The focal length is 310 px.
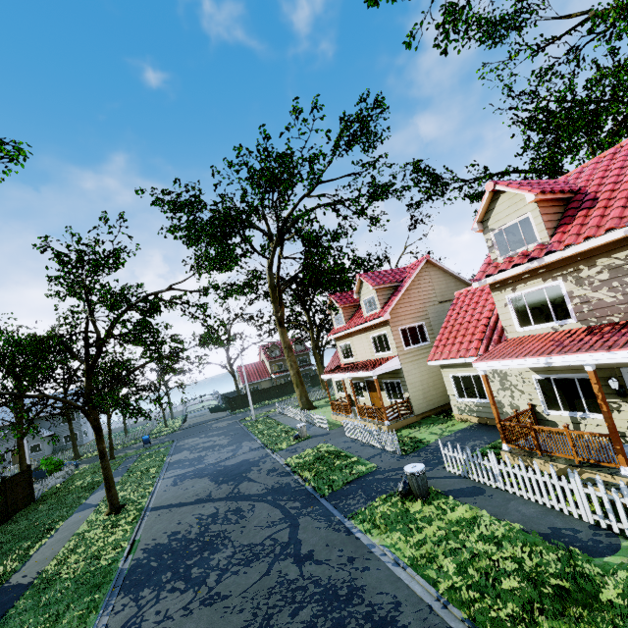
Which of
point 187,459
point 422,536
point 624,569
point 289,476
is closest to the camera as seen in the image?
point 624,569

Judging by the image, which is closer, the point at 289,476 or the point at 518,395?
the point at 518,395

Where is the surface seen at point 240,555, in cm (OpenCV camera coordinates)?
(-220, 726, 943)

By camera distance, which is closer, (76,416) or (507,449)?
(507,449)

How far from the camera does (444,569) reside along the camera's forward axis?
688 cm

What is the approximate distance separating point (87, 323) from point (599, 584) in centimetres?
1920

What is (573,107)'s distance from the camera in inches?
827

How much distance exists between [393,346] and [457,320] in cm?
385

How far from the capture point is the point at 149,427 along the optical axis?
47062mm

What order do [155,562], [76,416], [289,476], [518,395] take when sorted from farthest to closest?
[76,416] → [289,476] → [518,395] → [155,562]

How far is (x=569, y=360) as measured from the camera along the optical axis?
8.25 m

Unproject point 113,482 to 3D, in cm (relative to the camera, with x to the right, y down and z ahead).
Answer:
(-1027, 862, 1608)

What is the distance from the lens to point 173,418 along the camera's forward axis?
6016 centimetres

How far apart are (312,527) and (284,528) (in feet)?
3.45

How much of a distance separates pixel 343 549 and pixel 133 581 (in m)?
6.58

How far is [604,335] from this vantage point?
8.37 metres

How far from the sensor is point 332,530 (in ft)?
31.5

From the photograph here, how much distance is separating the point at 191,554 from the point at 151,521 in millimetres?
4960

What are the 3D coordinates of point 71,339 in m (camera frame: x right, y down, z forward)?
(-13.72, 1.41, 17.73)

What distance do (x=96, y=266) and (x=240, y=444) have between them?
1699 centimetres

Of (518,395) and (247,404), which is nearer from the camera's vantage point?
(518,395)

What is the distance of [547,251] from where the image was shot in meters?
10.1

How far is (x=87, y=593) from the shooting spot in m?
9.28
